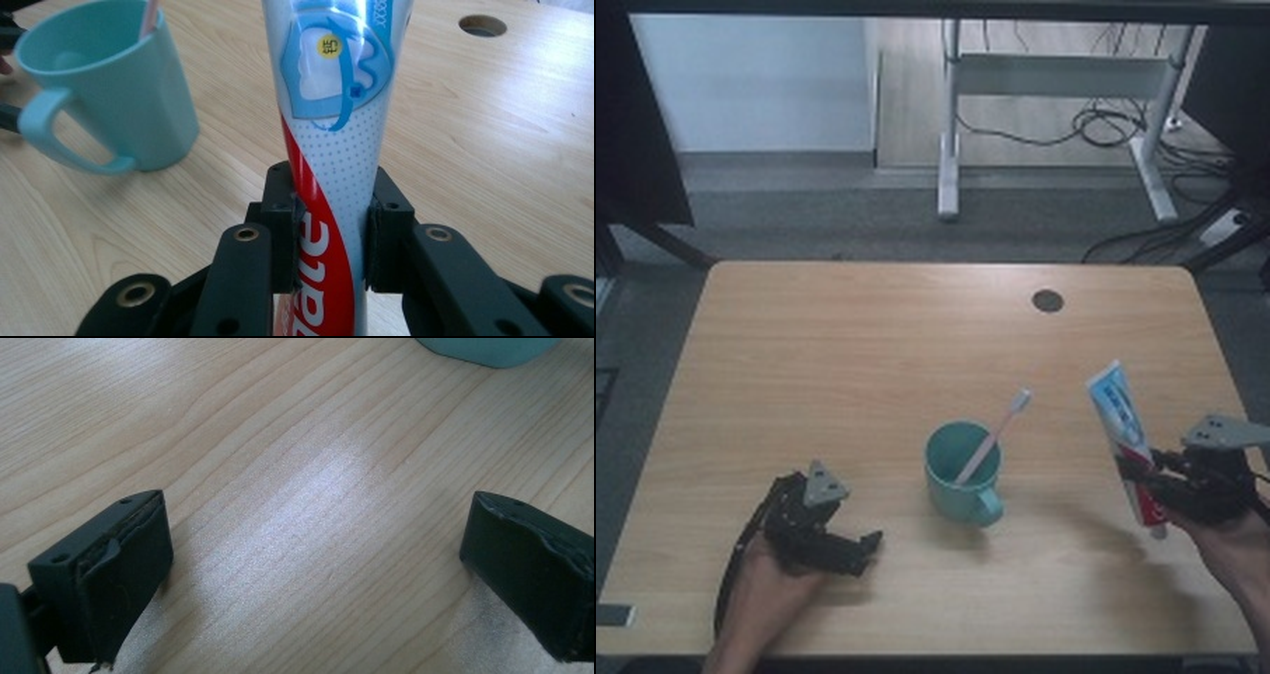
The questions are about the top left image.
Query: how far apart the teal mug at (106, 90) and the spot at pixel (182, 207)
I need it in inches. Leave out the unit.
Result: 3.7
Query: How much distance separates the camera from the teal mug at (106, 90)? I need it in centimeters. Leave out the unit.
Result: 17.1
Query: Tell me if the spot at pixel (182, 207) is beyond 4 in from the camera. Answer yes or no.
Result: Yes.
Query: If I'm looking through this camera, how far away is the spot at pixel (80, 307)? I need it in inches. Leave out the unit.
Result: 7.3
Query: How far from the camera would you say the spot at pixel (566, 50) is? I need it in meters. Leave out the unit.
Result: 0.303
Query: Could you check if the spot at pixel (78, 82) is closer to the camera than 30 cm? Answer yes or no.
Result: Yes.
